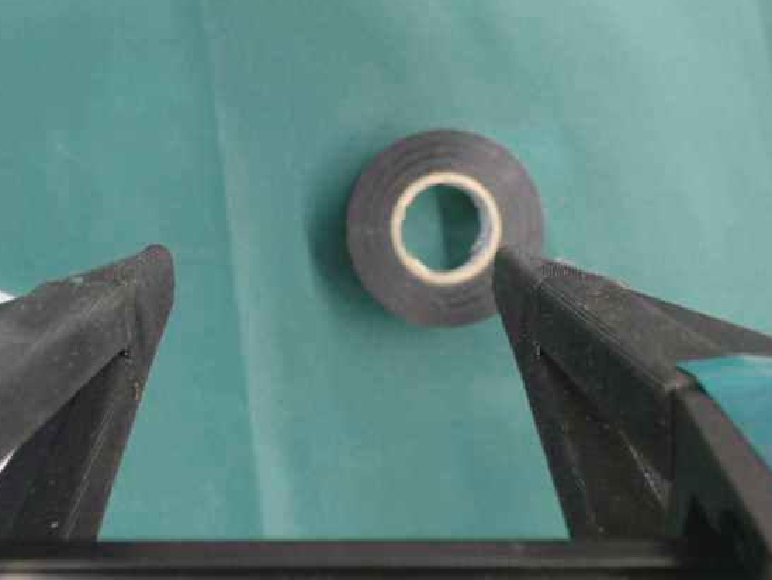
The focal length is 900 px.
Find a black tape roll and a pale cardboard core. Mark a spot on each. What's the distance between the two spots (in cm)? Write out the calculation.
Black tape roll: pixel (466, 161), depth ~ 30.4 cm
Pale cardboard core: pixel (494, 217), depth ~ 30.4 cm
Gap across the image ~ 2.1 cm
Depth gap = 30.4 - 30.4 = 0.0 cm
Distance = sqrt(gap across the image**2 + depth gap**2) = sqrt(2.1**2 + 0.0**2) = 2.1 cm
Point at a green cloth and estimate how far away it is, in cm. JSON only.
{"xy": [118, 79], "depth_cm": 31.5}
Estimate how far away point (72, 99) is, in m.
0.32
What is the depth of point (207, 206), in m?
0.32
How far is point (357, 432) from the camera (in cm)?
31.9
